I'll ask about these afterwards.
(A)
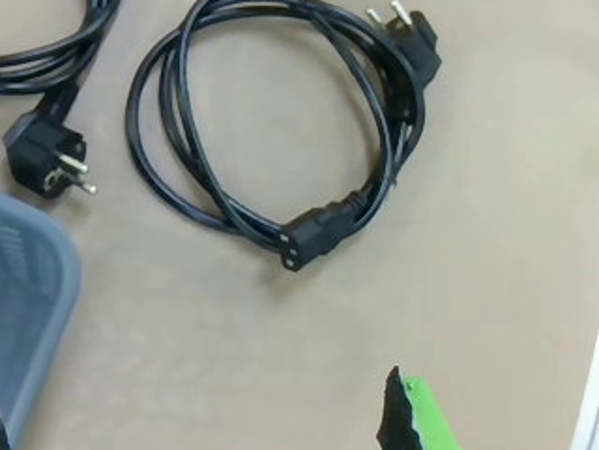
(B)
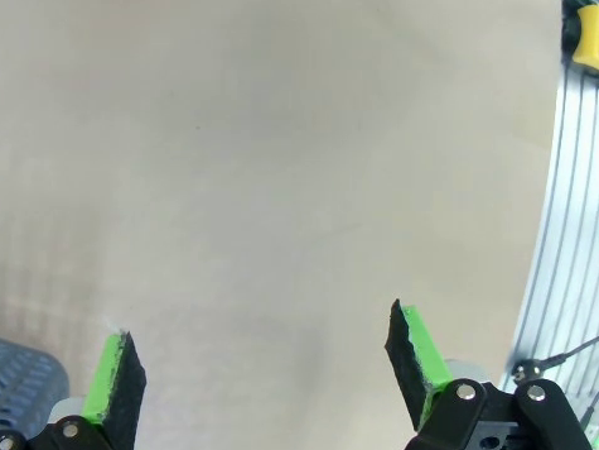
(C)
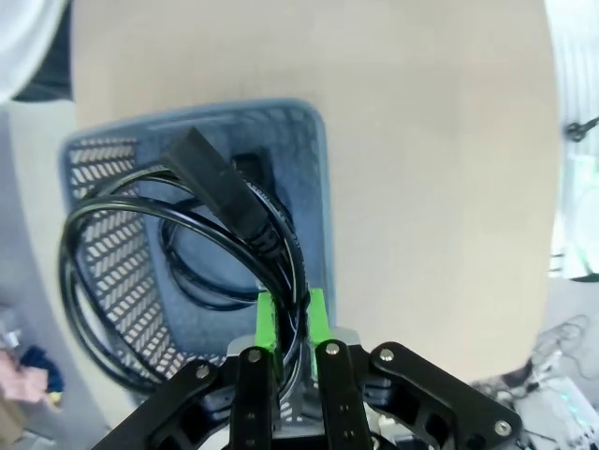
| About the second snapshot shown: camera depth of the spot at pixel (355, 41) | 27.3 cm |
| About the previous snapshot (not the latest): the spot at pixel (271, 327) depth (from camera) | 28.3 cm |
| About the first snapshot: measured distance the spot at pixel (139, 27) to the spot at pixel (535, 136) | 26.5 cm |
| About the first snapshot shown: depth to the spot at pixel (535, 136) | 43.8 cm |
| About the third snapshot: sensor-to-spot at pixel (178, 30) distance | 31.1 cm |
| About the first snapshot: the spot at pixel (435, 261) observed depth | 39.4 cm |
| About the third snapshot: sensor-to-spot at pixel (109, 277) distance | 29.8 cm |
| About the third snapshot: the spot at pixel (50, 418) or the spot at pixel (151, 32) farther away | the spot at pixel (50, 418) |
